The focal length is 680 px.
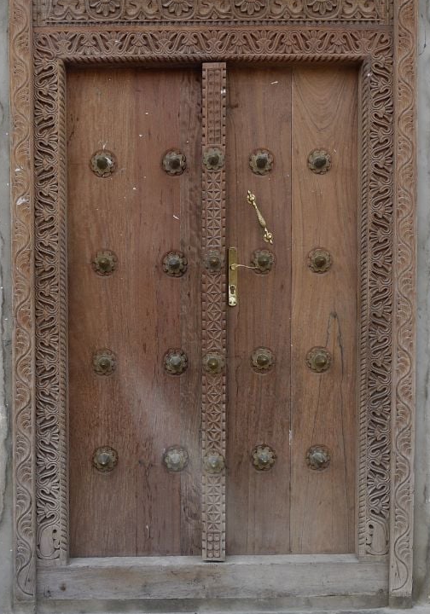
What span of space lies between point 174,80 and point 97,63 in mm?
293

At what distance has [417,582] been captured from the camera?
8.49 ft

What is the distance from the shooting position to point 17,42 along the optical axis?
7.86 feet

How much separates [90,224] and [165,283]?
364 mm

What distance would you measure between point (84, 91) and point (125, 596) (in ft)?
6.21

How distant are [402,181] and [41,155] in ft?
4.33

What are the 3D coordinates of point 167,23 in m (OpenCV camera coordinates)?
(-0.17, -1.04, 2.46)

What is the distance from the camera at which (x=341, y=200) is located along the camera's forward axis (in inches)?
103

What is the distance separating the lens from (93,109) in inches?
101

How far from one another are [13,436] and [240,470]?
86 centimetres

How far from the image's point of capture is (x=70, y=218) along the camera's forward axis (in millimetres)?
2589

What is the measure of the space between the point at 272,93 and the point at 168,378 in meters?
1.16

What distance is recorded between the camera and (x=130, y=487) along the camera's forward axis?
265cm

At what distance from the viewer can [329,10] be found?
8.13ft

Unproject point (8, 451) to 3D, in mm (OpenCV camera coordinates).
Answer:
(-752, 526, 2502)

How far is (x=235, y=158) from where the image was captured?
2593 millimetres

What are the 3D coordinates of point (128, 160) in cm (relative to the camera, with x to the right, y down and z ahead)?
(-33, -56, 259)

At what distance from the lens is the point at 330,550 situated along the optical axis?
8.78 feet
